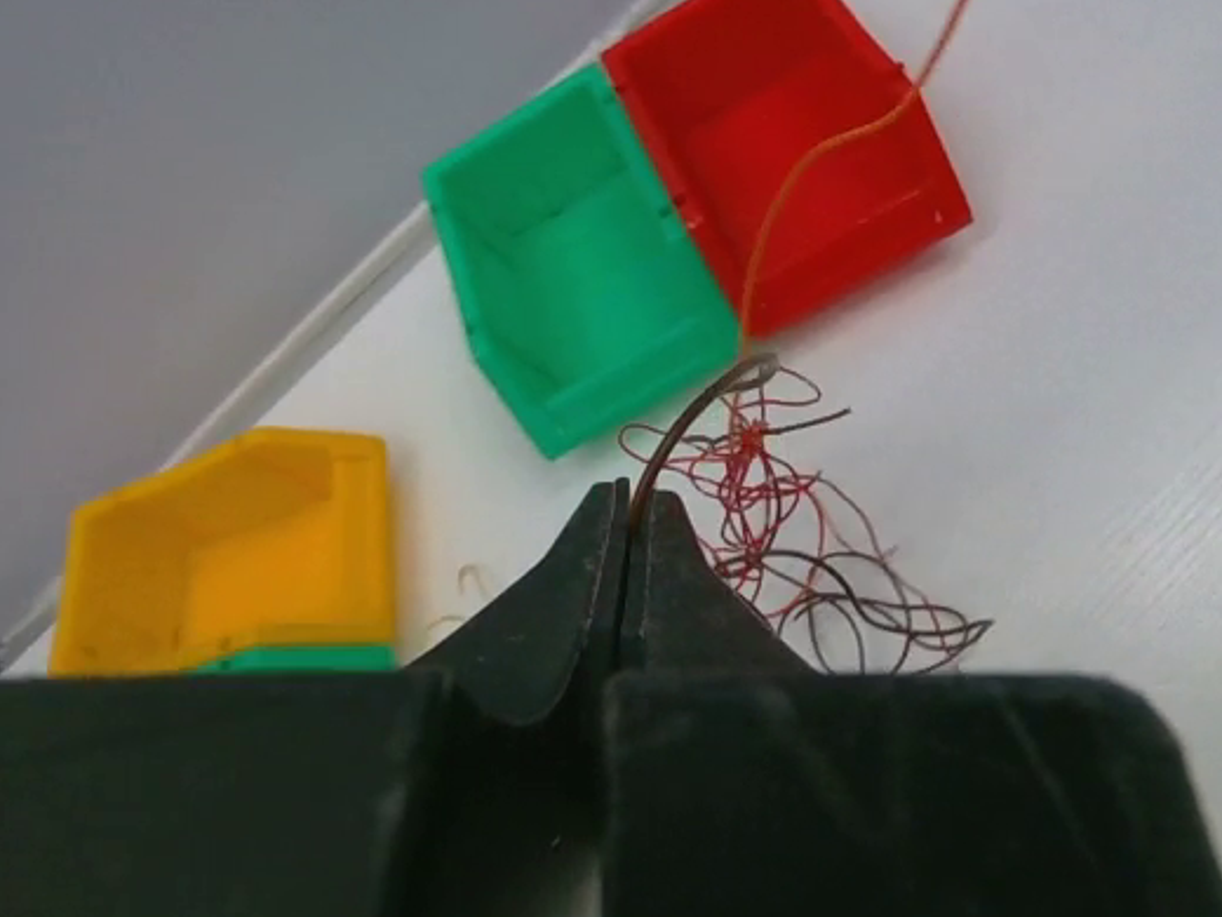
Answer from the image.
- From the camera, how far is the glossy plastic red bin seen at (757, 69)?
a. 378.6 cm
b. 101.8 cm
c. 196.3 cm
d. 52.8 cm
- d.
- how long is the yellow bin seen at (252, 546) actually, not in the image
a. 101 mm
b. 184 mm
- b.
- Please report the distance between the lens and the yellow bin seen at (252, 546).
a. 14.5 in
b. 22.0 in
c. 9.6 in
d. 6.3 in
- b.
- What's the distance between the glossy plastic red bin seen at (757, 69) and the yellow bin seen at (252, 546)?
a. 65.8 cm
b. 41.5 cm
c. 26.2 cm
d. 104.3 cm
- b.
